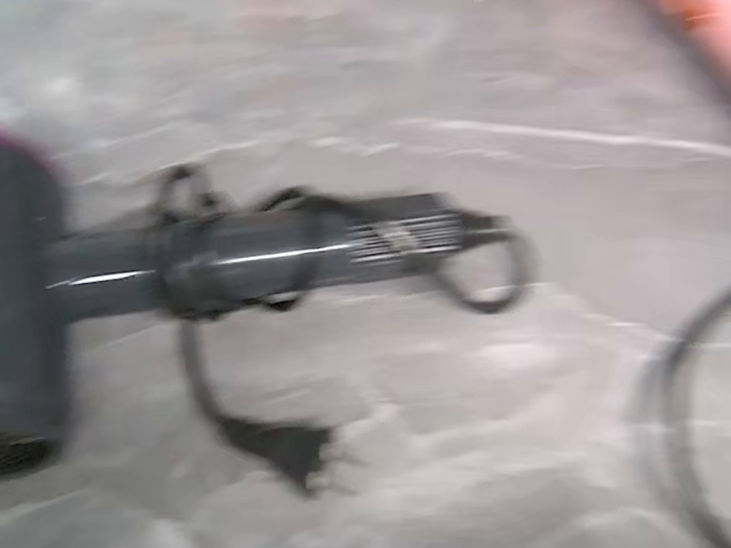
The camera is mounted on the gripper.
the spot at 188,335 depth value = 0.287 meters
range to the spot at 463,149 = 0.351 meters
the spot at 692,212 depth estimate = 0.339 meters
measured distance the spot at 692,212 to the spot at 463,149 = 0.123 meters
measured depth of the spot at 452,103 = 0.368 meters
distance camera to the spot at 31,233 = 0.253 meters
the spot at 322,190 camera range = 0.333 meters
